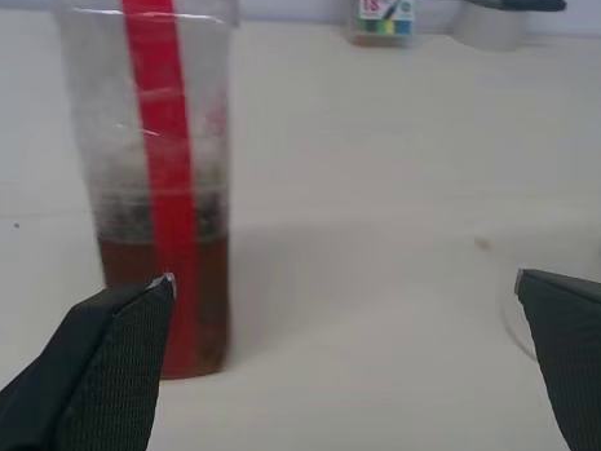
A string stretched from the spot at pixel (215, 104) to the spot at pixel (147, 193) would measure 3.2 cm.
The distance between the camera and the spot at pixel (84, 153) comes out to 14.4 cm.
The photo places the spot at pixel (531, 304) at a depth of 9.7 cm.
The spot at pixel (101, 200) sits 15.0 cm from the camera.
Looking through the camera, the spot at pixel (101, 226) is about 15.5 cm away.
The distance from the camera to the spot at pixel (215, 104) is 14.1 cm.
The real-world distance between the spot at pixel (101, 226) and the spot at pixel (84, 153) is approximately 2.3 cm.
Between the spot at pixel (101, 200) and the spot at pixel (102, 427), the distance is 9.5 cm.
